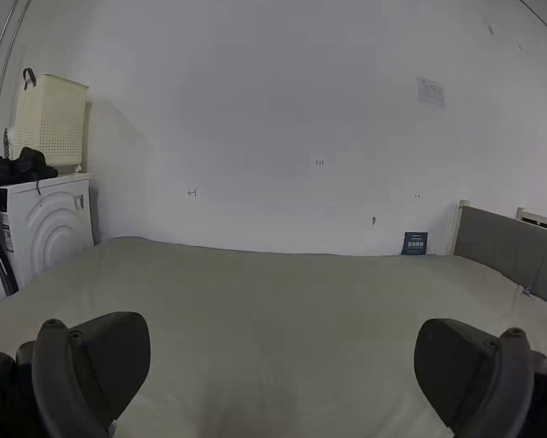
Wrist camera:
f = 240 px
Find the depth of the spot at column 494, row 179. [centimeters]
120 centimeters, roughly.

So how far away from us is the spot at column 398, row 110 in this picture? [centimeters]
Somewhere near 111 centimeters.

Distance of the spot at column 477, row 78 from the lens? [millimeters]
Maybe 1046 millimeters.

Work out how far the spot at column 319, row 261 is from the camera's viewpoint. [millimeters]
1094 millimeters from the camera.

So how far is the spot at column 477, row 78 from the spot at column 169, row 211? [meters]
I get 2.18 meters.

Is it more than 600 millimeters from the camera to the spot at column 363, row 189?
yes

